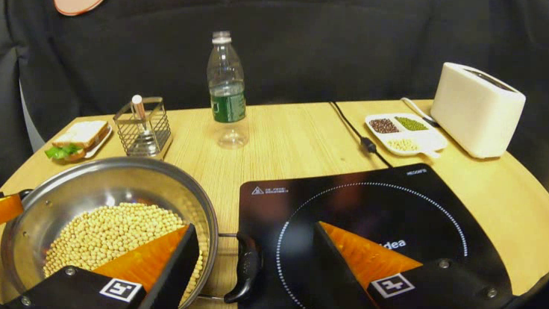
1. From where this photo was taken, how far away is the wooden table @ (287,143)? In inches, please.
19
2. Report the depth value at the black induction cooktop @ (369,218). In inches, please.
10
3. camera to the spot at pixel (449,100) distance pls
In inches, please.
17
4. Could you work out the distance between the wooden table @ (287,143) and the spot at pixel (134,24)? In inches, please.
22
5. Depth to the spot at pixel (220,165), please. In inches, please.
17
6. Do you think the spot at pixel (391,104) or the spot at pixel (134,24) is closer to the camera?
spot at pixel (134,24)
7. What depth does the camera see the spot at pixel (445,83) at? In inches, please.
17
